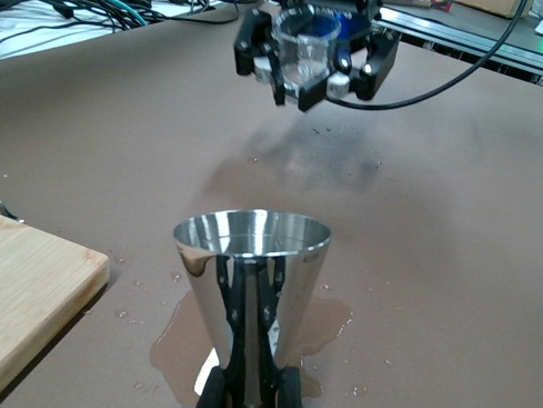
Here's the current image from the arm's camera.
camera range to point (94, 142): 38.5 cm.
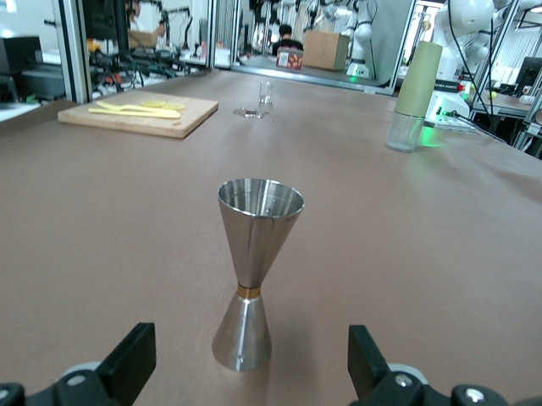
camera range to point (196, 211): 38.1 cm.
